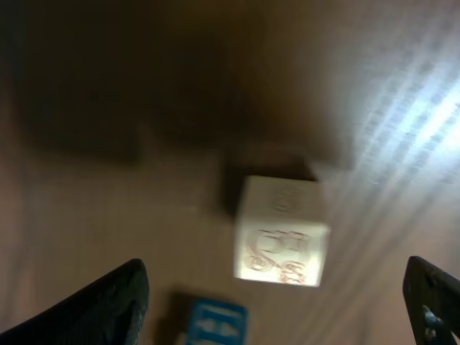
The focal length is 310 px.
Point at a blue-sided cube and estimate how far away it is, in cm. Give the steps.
Position in the image: (218, 319)
Opposite edges: (190, 321), (245, 327)
Apparent size = sqrt((245 - 190)^2 + (327 - 321)^2) = 55 px
Physical size: about 2.8 cm
Depth = focal length * physical size / apparent size = 310 * 2.8 / 55 = 15.8 cm
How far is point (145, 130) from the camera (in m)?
0.128
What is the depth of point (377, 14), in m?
0.102
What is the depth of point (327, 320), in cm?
17.1
